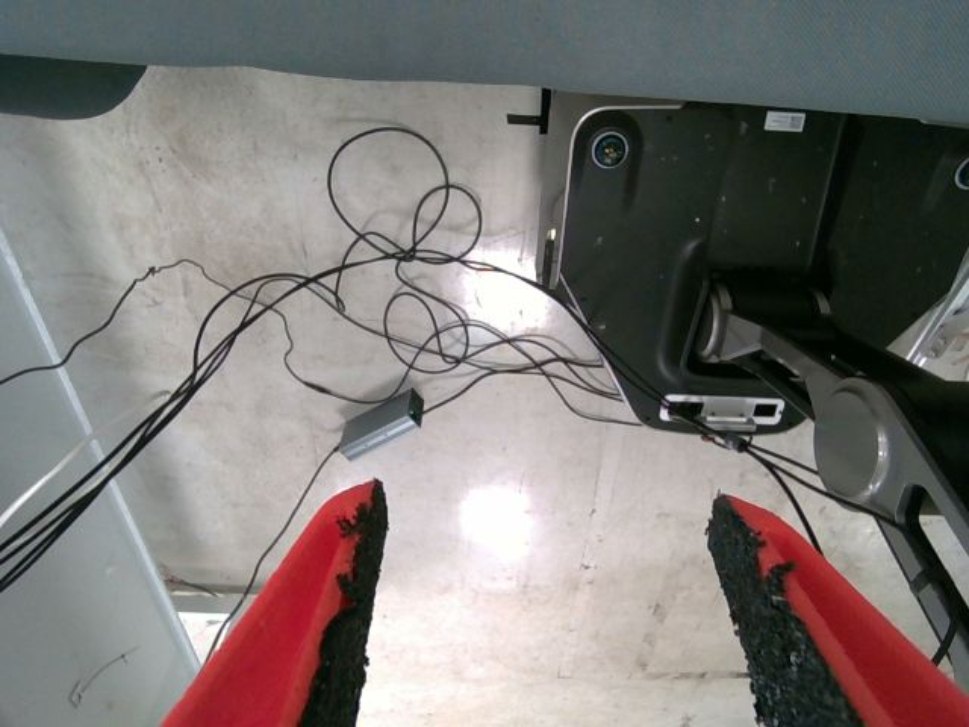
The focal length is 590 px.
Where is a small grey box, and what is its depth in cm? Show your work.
Position in the image: (398, 415)
Edge pixels: (340, 444), (423, 403)
Span in pixels = √((423 - 340)² + (444 - 403)²) = 93 px
Actual span ≈ 21.7 cm
Distance = focal length × actual span / span in pixels = 590 × 21.7 / 93 = 137.7 cm
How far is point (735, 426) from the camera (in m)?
1.010
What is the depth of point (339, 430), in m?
1.461
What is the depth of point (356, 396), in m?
1.394
